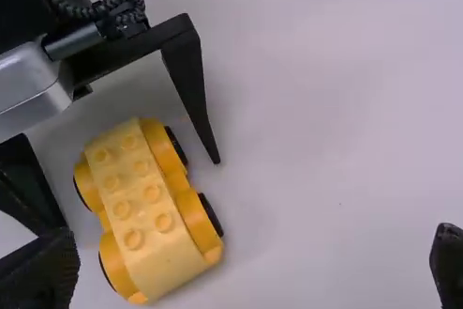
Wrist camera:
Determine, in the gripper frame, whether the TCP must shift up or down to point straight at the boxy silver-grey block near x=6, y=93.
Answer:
Move the gripper up.
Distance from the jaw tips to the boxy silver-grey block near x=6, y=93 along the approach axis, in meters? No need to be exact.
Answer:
0.04 meters from the fingertips.
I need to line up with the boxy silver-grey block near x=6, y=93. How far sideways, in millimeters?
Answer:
About 82 millimeters left.
